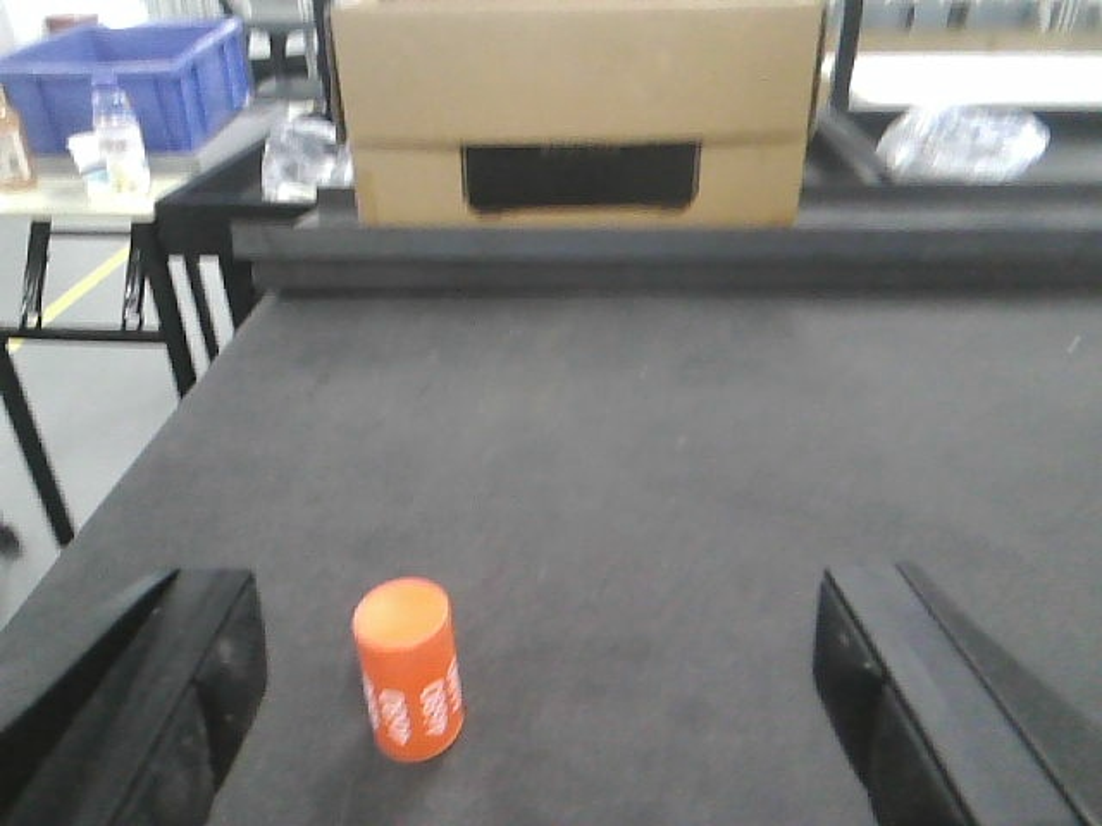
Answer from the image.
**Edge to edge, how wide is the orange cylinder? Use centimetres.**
4.5 cm

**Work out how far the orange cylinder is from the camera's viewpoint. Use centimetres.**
39.5 cm

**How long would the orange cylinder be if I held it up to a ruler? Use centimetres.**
9.0 cm

